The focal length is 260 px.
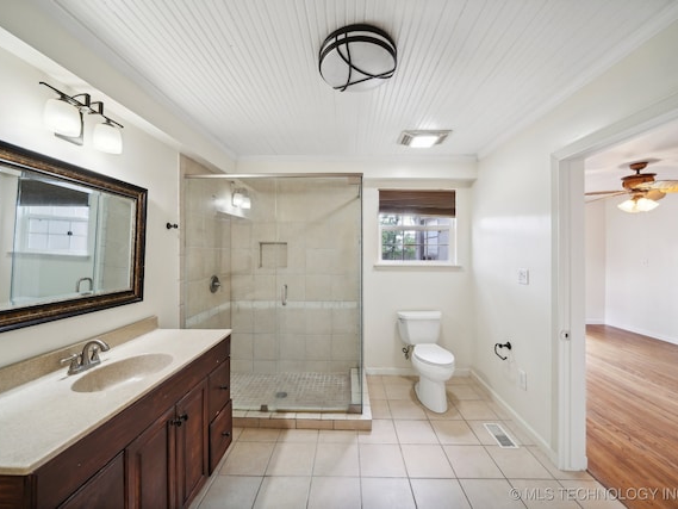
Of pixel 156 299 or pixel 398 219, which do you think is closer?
pixel 156 299

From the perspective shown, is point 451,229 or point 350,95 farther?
point 451,229

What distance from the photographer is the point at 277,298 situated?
264 centimetres

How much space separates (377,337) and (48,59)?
9.67 feet

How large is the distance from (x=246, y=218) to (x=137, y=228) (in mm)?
998

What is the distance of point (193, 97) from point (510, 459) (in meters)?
3.17

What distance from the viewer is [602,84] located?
137cm

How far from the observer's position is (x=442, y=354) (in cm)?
233

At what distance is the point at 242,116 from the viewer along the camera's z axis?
1995mm

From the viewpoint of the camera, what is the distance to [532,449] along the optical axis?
179 cm

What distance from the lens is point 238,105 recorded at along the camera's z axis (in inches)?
72.8

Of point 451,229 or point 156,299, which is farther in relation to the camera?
point 451,229

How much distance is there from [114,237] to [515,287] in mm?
2781

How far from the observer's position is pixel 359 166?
2.76m

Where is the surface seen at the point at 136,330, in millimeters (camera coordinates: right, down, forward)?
(-1259, 474, 1668)

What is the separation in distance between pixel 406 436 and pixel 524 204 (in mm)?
1946

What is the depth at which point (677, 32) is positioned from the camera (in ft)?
3.48

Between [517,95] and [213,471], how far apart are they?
304 cm

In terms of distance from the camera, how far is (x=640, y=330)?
413cm

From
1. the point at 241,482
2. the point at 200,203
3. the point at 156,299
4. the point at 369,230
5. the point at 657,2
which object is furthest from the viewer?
the point at 369,230

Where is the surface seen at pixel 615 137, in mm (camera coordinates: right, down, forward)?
(1404, -593, 1304)

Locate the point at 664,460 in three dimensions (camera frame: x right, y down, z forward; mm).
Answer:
(2077, 1313, 1633)

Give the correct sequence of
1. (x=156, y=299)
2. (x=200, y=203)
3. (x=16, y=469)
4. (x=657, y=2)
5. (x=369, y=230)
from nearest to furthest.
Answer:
(x=16, y=469)
(x=657, y=2)
(x=156, y=299)
(x=200, y=203)
(x=369, y=230)
